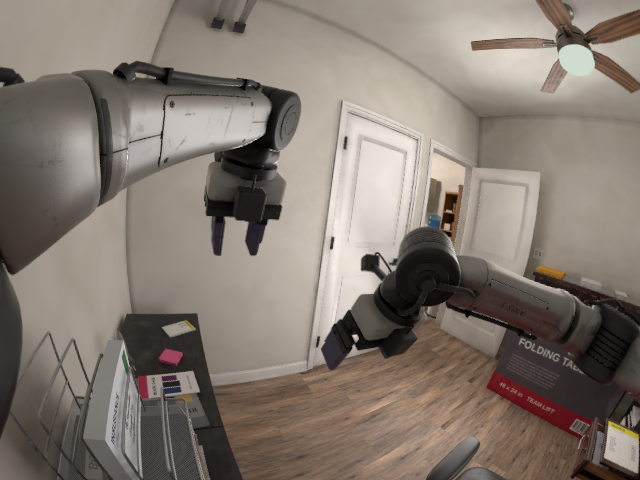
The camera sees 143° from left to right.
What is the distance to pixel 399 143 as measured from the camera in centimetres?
195.0

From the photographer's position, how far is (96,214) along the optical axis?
67.6 cm

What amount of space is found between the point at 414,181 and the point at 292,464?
2.273 meters

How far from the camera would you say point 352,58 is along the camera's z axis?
157.6cm

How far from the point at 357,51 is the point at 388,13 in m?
0.422

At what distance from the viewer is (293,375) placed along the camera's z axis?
1863mm

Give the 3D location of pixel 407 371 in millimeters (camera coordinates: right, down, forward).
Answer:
(793, 1191, 2029)

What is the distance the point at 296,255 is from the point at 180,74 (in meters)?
1.604

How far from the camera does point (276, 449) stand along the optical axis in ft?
3.693

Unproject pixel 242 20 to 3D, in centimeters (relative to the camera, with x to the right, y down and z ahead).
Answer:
(-45.3, -128.2, 106.7)

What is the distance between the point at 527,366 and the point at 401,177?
1947 millimetres

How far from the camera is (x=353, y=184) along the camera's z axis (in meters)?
1.816

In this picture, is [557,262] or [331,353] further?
[557,262]

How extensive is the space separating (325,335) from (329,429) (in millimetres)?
784

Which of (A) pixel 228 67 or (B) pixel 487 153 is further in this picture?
(B) pixel 487 153

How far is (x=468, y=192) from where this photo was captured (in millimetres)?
2692

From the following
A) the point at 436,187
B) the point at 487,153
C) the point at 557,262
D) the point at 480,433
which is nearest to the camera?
the point at 480,433

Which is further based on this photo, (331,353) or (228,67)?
(228,67)

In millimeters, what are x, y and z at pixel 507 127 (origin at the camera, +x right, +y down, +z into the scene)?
(2174, -1304, 2226)

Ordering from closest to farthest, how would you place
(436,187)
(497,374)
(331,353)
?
1. (331,353)
2. (497,374)
3. (436,187)

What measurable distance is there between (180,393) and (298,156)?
4.632ft

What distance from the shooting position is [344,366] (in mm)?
2064

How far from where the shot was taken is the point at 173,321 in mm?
1072
